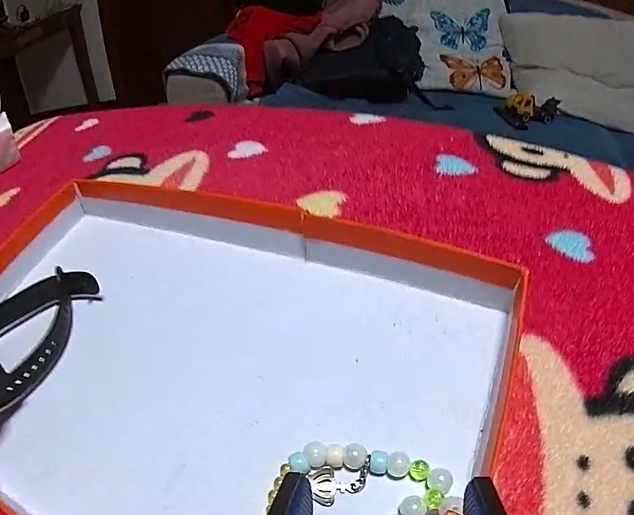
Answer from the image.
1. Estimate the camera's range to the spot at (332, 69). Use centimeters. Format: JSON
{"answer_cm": 137}
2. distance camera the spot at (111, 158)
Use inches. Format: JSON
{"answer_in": 16}
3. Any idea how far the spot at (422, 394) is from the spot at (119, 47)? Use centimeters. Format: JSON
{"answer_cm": 271}
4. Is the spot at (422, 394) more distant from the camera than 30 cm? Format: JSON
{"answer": false}
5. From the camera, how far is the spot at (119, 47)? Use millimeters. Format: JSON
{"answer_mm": 2266}
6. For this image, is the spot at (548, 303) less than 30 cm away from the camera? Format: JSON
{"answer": true}
